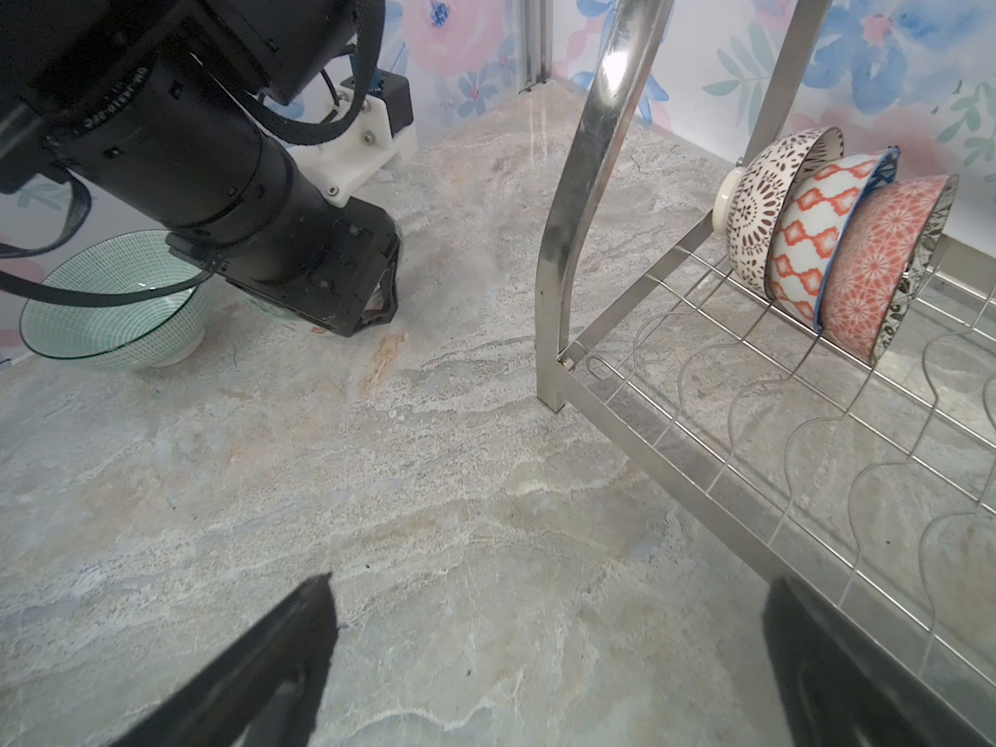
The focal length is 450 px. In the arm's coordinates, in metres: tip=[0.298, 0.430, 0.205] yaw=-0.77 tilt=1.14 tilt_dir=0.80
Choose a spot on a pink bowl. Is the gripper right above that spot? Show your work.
Pink bowl: at (895, 230)
Going straight down, the gripper lands at: (545, 679)
Error right in the image ≈ 0.198 m
Error up in the image ≈ 0.184 m
Image right, in the arm's axes = (cos(yaw), sin(yaw)) = (cos(-0.77), sin(-0.77)) = (0.718, -0.696)
Image up, in the arm's axes = (-sin(yaw), cos(yaw)) = (0.696, 0.718)
Move = error right · image right + error up · image up = 0.198 · (0.718, -0.696) + 0.184 · (0.696, 0.718) = (0.270, -0.006) m
Goal = tip + move = (0.298, 0.430) + (0.270, -0.006) = (0.568, 0.424) m
Length of the move = √(0.270² + (-0.006)²) = 0.270 m
Lined up (within 0.02 m)? 0.270 ≥ 0.02, so no
